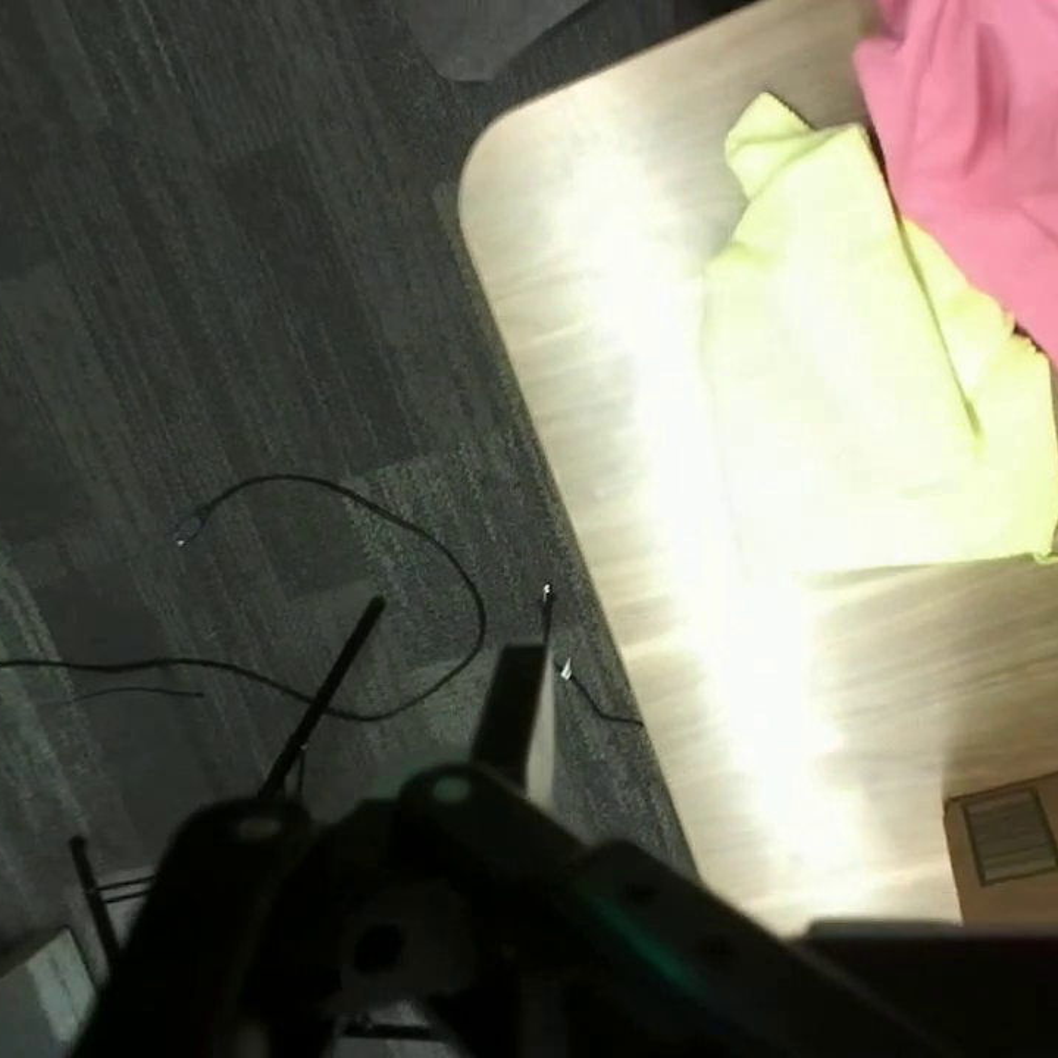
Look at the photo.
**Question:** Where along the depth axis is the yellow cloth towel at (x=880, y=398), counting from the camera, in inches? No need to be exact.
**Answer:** about 19 inches

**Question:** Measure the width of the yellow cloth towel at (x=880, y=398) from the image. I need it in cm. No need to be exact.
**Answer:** about 14 centimetres

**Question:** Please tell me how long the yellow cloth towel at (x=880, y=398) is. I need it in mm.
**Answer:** about 207 millimetres

